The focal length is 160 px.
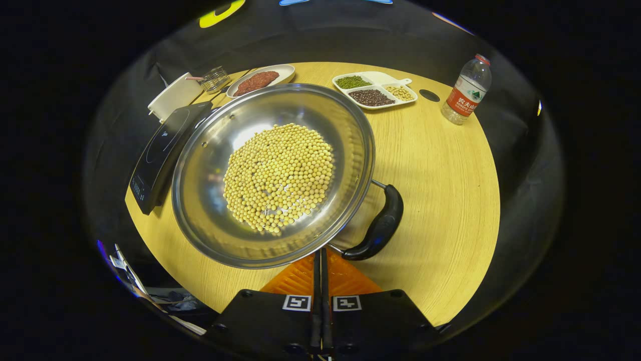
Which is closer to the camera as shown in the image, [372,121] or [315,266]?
[315,266]

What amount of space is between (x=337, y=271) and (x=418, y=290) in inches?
5.70

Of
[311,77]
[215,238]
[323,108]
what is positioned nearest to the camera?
[215,238]

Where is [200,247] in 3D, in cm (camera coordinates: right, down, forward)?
(-13.0, 7.7, 12.3)

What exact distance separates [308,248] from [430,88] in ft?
1.639

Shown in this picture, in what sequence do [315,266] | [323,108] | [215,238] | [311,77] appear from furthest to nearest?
[311,77] > [323,108] > [215,238] > [315,266]

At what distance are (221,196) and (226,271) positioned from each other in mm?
129

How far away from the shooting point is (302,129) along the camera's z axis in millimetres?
222

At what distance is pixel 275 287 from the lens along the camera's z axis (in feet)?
0.262

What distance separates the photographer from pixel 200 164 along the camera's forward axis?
20.1 centimetres

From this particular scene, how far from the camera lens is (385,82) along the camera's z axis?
281 mm

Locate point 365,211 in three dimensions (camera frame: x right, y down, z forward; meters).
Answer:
(0.054, 0.037, 0.189)

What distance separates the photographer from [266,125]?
0.232 m

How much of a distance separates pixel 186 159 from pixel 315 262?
25.1 centimetres

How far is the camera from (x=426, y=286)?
0.441ft

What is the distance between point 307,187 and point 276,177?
0.045 metres

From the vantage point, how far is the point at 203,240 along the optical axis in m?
0.135

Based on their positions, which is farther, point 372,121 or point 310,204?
point 372,121

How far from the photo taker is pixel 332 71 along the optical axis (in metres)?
0.350

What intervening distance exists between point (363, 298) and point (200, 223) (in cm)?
20.2

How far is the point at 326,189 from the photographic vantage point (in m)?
0.184

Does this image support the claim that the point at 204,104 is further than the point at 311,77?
No

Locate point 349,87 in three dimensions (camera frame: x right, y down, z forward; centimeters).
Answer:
(6.1, -23.9, 28.6)
